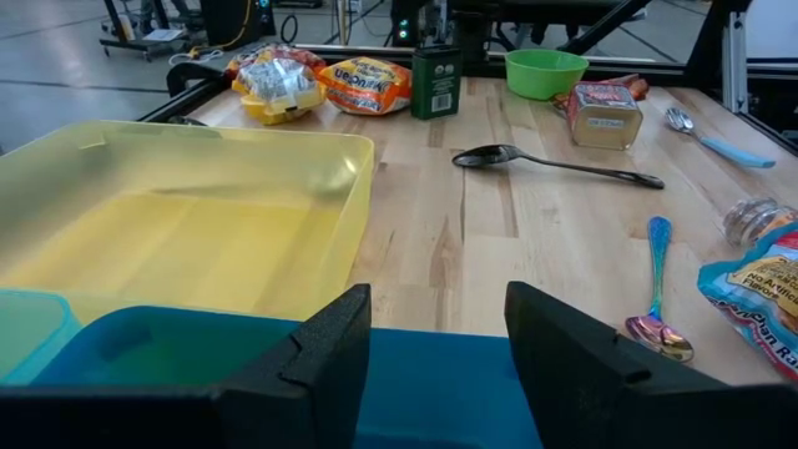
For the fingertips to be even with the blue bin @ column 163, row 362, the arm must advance 2 inches.
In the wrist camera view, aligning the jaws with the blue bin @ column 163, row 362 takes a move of 5 inches to the left and 2 inches down.
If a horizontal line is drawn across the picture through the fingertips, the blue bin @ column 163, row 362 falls below it.
